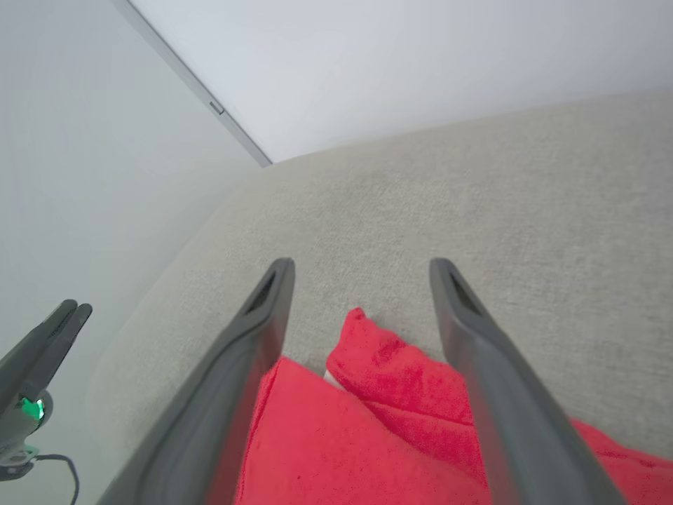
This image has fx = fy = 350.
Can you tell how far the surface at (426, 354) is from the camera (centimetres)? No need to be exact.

It's about 20 centimetres away.

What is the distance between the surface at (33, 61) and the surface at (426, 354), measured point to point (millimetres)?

Around 872 millimetres, point to point.

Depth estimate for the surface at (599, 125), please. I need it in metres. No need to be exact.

Roughly 0.27 metres from the viewpoint.

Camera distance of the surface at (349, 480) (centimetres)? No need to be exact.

It's 18 centimetres away.

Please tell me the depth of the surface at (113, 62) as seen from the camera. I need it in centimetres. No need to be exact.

Close to 73 centimetres.

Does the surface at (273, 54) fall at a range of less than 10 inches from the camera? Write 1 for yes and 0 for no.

0

